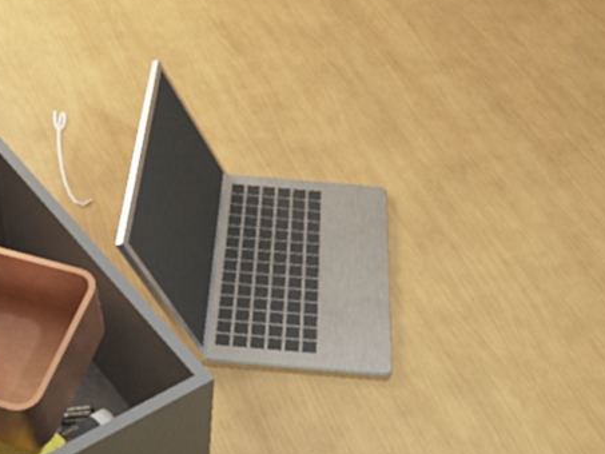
How far is the bin at x=7, y=317 located from the laptop at x=255, y=254? A rough figure will do.
0.3 m
Which of the bin at x=7, y=317 and the laptop at x=255, y=254 is at the front, depth-wise?
the bin
Along the viewing direction, how far away is pixel x=111, y=449? A rough figure will do.
1.0 m
Find the distance between pixel x=246, y=94 and the camera. A rough figure will do.
1.6 m
What's the depth of pixel x=200, y=335 in this frame? A rough figure will do.
1.3 m
Camera distance of pixel x=513, y=238? A rough figure will do.
1.5 m
